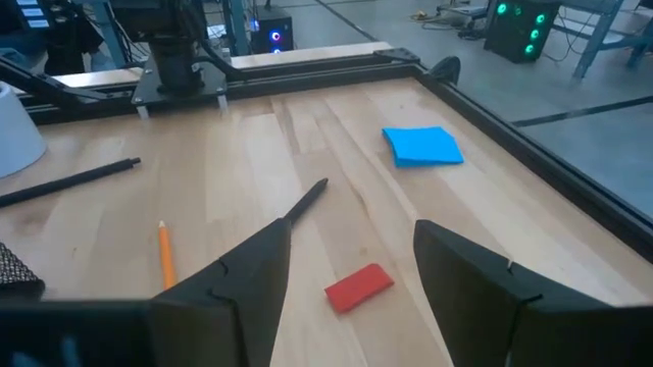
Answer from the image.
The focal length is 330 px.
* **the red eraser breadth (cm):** 2.1
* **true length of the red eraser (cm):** 4.8
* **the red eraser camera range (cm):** 24.0
